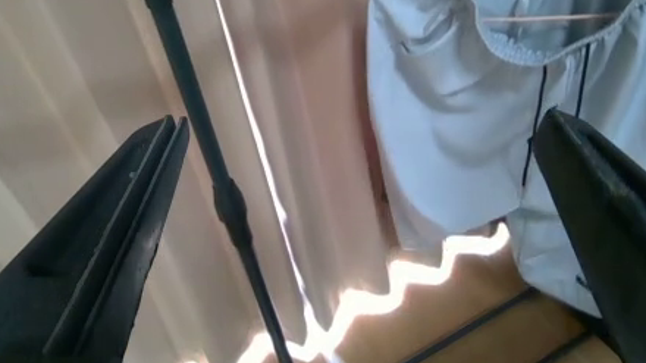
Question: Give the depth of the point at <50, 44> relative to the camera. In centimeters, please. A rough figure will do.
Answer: roughly 59 cm

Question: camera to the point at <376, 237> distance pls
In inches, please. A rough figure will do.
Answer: roughly 45 in

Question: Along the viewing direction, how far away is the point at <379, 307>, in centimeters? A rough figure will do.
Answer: roughly 128 cm

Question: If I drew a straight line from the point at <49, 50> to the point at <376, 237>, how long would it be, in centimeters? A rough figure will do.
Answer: roughly 78 cm

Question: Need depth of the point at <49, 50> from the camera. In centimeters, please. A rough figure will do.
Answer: roughly 60 cm

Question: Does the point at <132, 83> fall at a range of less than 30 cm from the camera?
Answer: no

